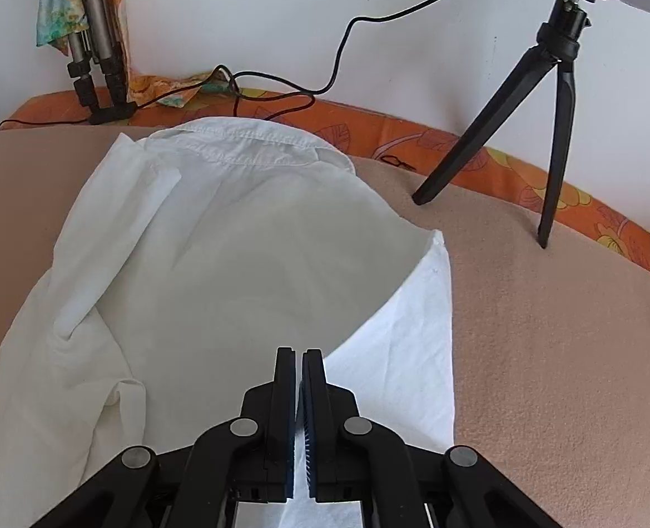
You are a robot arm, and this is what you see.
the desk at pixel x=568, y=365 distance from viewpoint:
0.212 meters.
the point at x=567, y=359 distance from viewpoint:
0.215 meters.
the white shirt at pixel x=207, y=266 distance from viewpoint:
0.208 meters.
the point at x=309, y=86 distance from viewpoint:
0.340 meters.
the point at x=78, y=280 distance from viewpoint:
0.180 meters.
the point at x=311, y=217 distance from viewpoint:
0.237 meters.
